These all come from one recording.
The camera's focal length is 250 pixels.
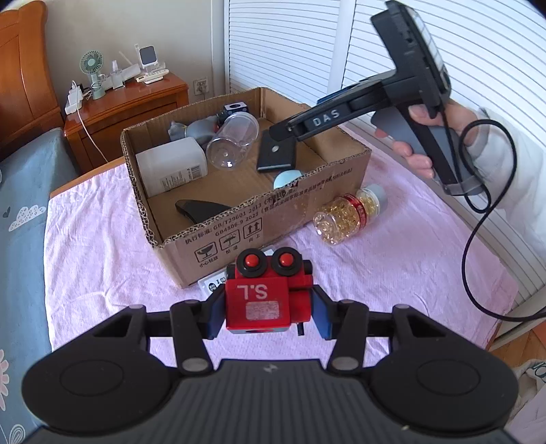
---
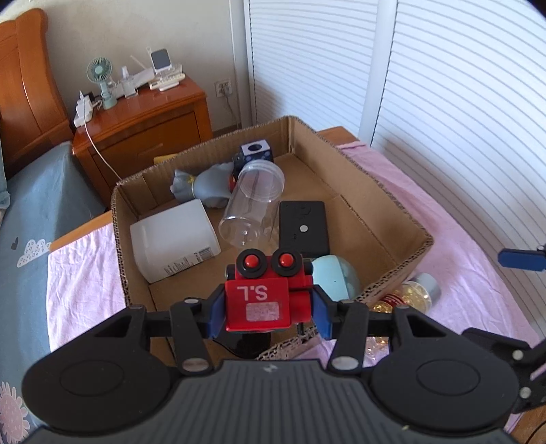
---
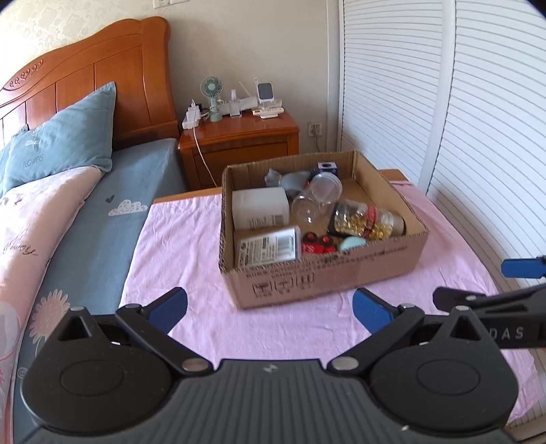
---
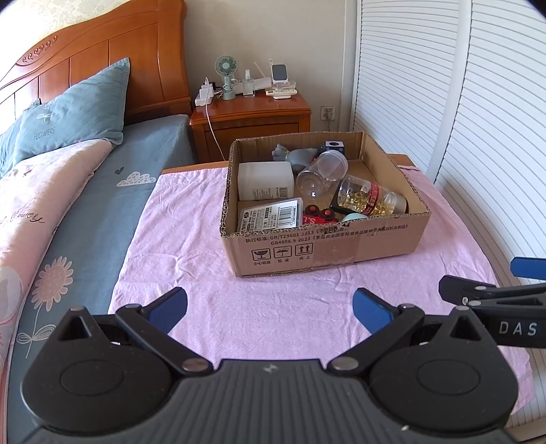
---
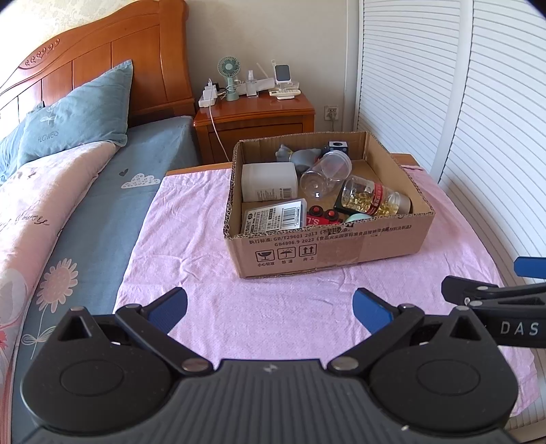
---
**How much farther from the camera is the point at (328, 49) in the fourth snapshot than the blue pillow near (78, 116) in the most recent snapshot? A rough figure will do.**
31 cm

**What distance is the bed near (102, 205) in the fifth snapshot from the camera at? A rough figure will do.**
60 cm

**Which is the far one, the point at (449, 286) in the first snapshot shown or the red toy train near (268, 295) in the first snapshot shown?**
The point at (449, 286) in the first snapshot shown

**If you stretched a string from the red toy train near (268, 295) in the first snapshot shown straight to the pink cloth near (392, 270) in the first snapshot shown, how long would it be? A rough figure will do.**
19 cm

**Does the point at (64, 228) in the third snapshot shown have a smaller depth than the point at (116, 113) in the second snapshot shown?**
Yep

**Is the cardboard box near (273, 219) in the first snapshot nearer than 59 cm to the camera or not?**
Yep

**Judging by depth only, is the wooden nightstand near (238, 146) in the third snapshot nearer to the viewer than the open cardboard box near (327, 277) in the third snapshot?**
Nope

